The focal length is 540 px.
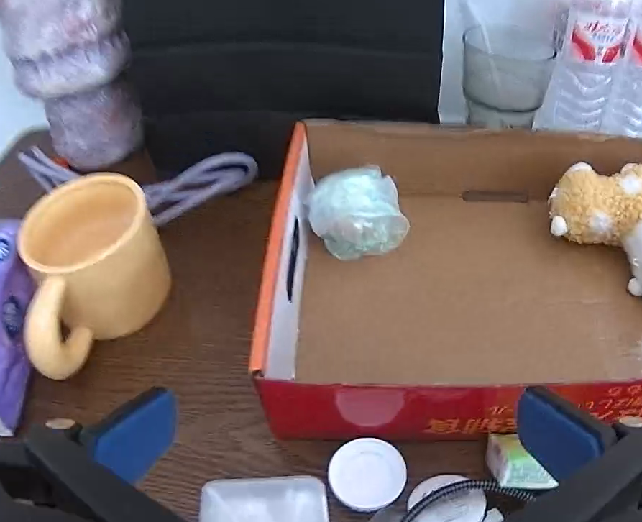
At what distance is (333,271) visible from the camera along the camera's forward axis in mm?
394

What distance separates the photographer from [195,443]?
1.006ft

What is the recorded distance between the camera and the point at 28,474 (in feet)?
0.27

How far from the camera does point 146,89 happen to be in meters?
0.43

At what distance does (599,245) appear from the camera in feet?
1.30

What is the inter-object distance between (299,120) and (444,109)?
0.16 meters

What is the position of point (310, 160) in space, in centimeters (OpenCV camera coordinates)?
(-0.8, -8.1, 43.2)

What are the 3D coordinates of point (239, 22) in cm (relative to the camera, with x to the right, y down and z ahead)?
(-6.5, -18.4, 38.6)

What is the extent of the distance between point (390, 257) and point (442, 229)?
53mm

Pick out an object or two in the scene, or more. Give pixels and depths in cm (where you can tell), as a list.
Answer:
- yellow mug [92, 259]
- pale green wad [357, 212]: 36.3 cm
- white disc [367, 474]: 27.2 cm
- white block [266, 508]: 23.8 cm

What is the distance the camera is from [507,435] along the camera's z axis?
0.921 feet

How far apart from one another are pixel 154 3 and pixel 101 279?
22.3cm

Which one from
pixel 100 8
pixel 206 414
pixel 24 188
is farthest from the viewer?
pixel 24 188

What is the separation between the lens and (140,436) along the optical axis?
11.9 cm

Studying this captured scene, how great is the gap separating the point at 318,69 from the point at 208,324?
0.692 feet

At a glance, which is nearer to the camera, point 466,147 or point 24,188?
point 466,147

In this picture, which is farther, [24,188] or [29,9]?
[24,188]

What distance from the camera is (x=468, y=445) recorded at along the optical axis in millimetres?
294
